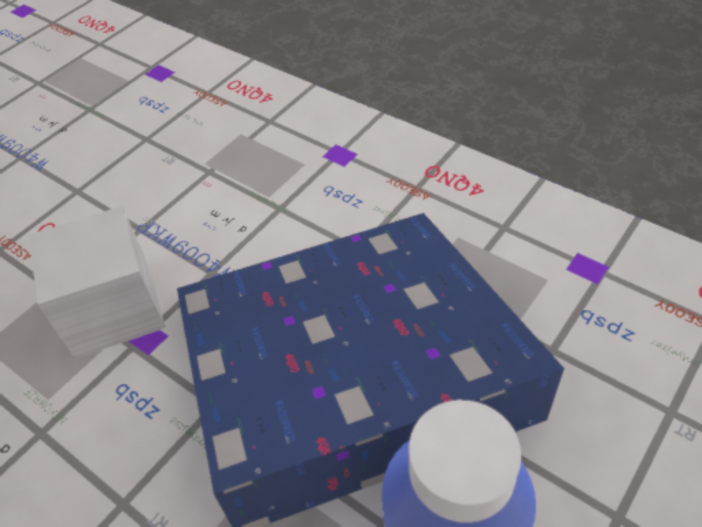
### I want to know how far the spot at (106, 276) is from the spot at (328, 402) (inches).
Approx. 4.7 in.

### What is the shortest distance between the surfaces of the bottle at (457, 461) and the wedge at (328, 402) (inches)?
Approx. 0.7 in.

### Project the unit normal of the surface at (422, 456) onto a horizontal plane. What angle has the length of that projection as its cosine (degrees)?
Approx. 90°.

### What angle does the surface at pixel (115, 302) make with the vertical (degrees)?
Approx. 0°.

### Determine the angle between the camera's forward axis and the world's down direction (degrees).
Approx. 40°.

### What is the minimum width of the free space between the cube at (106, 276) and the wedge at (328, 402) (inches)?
Approx. 0.4 in.

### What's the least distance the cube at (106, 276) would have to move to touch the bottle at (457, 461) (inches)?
Approx. 6.0 in.

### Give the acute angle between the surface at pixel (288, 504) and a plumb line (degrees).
Approx. 0°.

